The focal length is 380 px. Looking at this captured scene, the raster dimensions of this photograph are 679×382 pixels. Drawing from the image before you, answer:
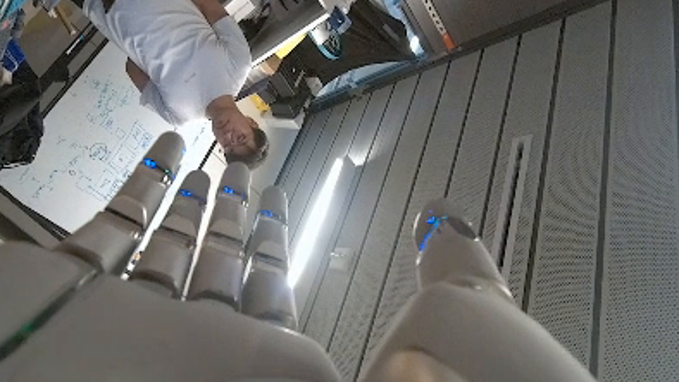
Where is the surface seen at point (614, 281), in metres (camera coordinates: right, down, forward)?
(0.833, 0.261, 1.294)

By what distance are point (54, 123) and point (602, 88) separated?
7.645 feet

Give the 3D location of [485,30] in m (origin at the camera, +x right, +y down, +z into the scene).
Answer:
(0.780, -0.814, 2.272)

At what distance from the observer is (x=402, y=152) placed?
217.5 cm

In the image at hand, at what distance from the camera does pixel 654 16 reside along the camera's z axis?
1.798 m

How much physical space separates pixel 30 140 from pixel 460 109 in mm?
1953

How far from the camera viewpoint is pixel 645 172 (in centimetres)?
143.8

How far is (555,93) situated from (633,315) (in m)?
0.953

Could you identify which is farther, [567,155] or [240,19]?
[240,19]

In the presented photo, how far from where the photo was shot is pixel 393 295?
1682 mm

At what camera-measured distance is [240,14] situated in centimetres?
208.8

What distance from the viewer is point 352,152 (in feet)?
7.985

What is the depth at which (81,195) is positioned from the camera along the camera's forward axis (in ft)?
5.477

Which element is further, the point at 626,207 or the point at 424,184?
the point at 424,184

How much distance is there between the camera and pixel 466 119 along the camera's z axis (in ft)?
6.665

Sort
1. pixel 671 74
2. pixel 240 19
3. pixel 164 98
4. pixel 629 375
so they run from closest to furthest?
pixel 629 375
pixel 164 98
pixel 671 74
pixel 240 19

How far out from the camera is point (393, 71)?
2.560 meters

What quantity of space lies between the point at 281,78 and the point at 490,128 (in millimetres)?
1186

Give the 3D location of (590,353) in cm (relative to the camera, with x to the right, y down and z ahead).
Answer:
(72.6, 44.6, 121.7)

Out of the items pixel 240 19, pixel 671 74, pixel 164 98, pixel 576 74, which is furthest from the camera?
pixel 240 19

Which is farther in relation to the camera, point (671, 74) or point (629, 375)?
point (671, 74)

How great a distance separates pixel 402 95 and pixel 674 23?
46.70 inches

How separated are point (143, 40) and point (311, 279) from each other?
1297mm
